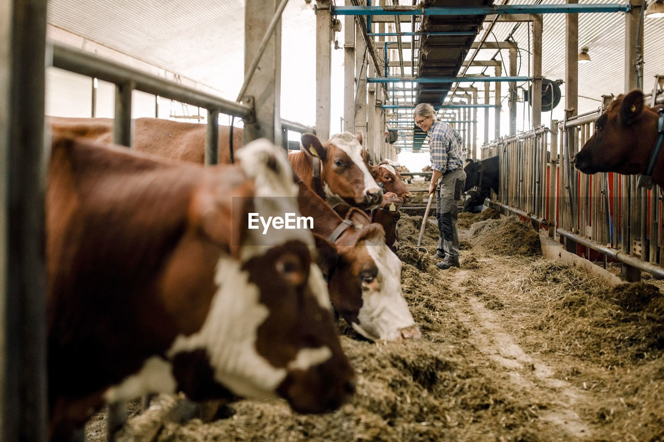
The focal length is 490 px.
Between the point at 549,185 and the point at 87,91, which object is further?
the point at 87,91

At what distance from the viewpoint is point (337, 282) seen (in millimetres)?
3031

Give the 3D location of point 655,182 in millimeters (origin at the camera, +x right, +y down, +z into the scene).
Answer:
(2505, -297, 3822)

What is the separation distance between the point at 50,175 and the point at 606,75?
24.9 m

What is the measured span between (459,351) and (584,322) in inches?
52.1

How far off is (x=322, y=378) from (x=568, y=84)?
7.27m

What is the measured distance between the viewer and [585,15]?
51.1 ft

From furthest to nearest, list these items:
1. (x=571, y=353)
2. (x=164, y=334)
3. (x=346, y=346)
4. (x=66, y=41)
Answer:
(x=66, y=41) > (x=571, y=353) > (x=346, y=346) > (x=164, y=334)

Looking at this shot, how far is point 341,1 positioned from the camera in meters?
16.8

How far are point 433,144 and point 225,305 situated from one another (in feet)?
19.5

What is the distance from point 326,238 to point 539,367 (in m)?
1.74

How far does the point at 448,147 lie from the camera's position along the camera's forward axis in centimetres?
681

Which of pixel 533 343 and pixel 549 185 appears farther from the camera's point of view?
pixel 549 185

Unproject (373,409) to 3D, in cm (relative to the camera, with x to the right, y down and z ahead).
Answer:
(17, 79, 206)

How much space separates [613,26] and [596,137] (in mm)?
14835

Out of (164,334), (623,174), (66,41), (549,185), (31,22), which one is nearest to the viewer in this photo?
(31,22)

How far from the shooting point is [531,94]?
9.72 meters

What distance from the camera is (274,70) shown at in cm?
257

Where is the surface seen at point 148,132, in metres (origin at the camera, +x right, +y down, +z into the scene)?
(-1.24, -0.60, 3.35)

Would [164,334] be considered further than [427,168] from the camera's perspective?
No

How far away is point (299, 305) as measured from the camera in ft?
4.09

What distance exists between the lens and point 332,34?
6.78 meters

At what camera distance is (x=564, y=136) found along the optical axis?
6516 millimetres
